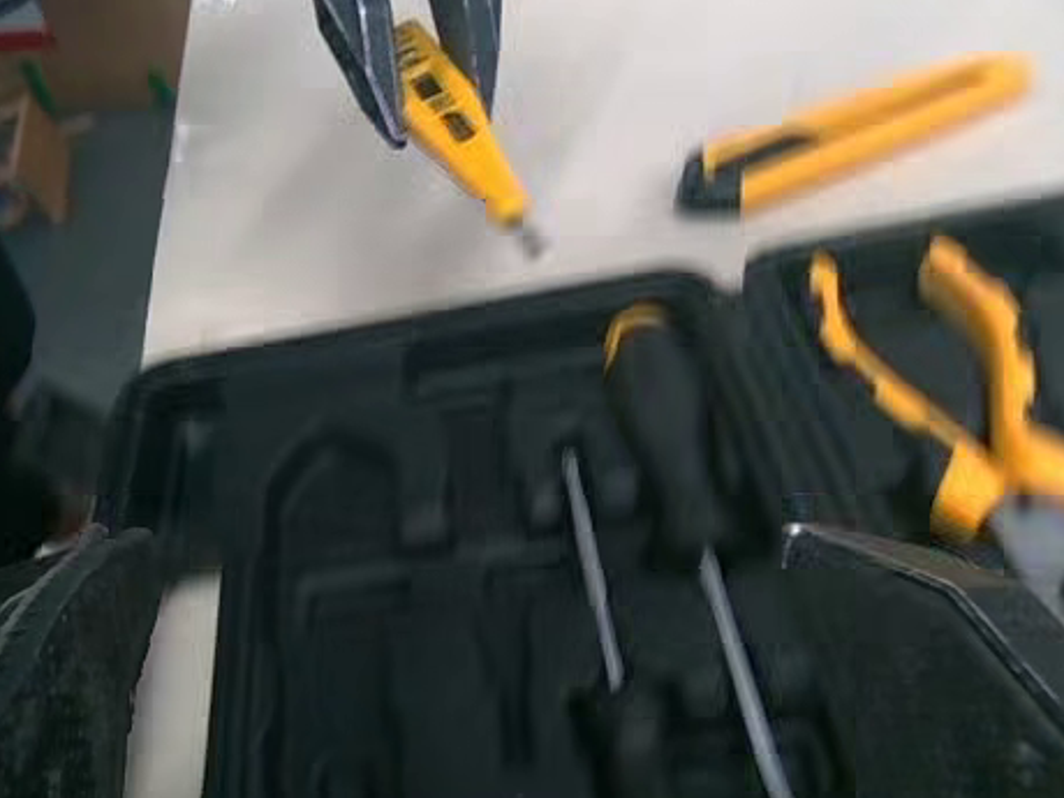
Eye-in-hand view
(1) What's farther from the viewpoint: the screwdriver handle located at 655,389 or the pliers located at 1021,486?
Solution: the screwdriver handle
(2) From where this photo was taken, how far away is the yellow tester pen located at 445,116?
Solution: about 25.7 cm
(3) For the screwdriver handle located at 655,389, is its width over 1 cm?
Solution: yes
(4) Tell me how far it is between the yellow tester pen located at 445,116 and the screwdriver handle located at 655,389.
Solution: about 9.7 cm
